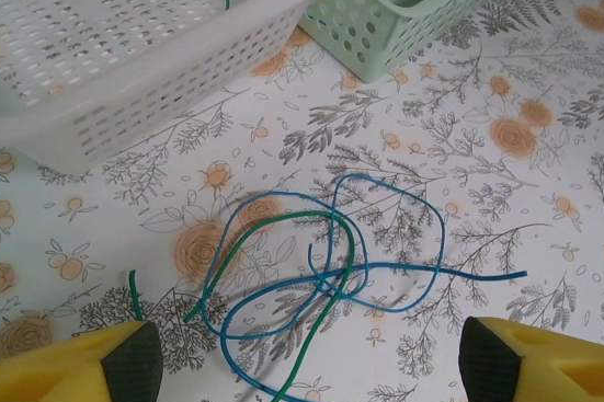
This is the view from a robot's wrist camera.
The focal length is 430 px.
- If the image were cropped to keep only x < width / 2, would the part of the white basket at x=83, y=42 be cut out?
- no
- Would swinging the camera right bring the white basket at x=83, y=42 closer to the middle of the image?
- no
